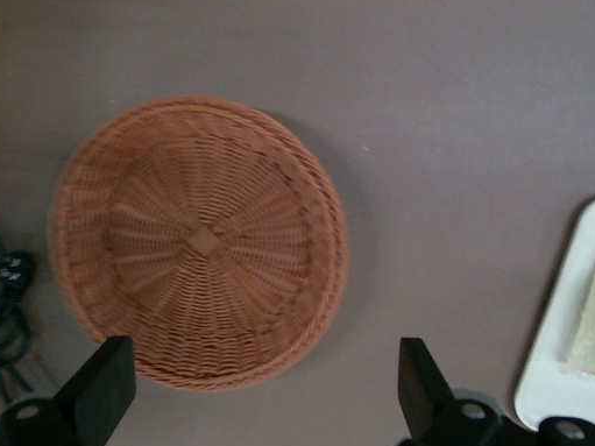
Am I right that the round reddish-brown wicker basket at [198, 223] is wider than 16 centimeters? Yep.
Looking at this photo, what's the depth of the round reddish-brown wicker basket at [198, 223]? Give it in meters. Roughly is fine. Approximately 0.47 meters.
